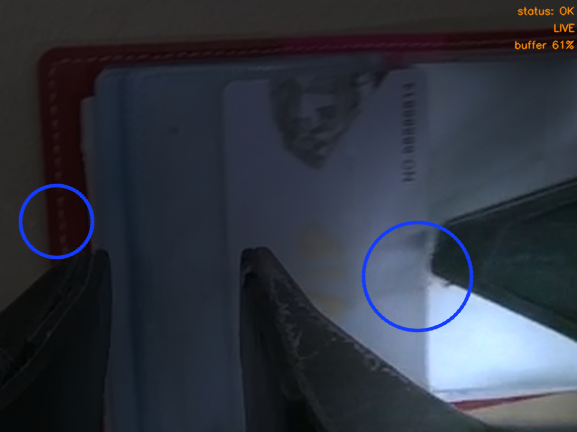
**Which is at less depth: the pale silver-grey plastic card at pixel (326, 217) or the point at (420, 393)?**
the point at (420, 393)

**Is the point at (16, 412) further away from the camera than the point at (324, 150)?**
no

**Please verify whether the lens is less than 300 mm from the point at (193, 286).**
yes

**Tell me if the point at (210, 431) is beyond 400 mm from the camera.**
no

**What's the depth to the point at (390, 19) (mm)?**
204 mm

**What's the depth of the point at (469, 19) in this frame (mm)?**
213 mm

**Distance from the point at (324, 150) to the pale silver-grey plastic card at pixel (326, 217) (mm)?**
17 mm

